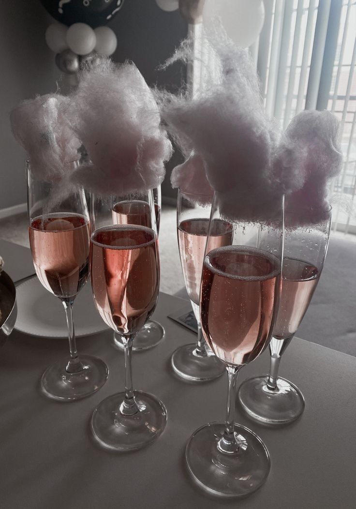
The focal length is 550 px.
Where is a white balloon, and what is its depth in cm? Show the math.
Pixel: (81, 38)
Edges: (74, 22), (87, 53)
Apparent size = sqrt((87 - 74)^2 + (53 - 22)^2) = 34 px
Physical size: about 12.2 cm
Depth = focal length * physical size / apparent size = 550 * 12.2 / 34 = 197.4 cm
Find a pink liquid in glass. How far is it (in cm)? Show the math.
Pixel: (239, 302)
Edges: (234, 365), (242, 247)
Apparent size = sqrt((242 - 234)^2 + (365 - 247)^2) = 118 px
Physical size: about 8.8 cm
Depth = focal length * physical size / apparent size = 550 * 8.8 / 118 = 41.0 cm
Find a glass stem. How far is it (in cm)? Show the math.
Pixel: (229, 431)
Edges: (228, 453), (233, 367)
Apparent size = sqrt((233 - 228)^2 + (453 - 367)^2) = 86 px
Physical size: about 6.9 cm
Depth = focal length * physical size / apparent size = 550 * 6.9 / 86 = 44.1 cm
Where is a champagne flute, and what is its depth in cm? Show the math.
Pixel: (236, 345)
Edges: (224, 494), (246, 221)
Apparent size = sqrt((246 - 224)^2 + (494 - 221)^2) = 274 px
Physical size: about 20.6 cm
Depth = focal length * physical size / apparent size = 550 * 20.6 / 274 = 41.4 cm
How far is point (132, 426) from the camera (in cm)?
46.2
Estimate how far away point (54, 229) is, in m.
0.471
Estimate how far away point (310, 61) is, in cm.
198.8
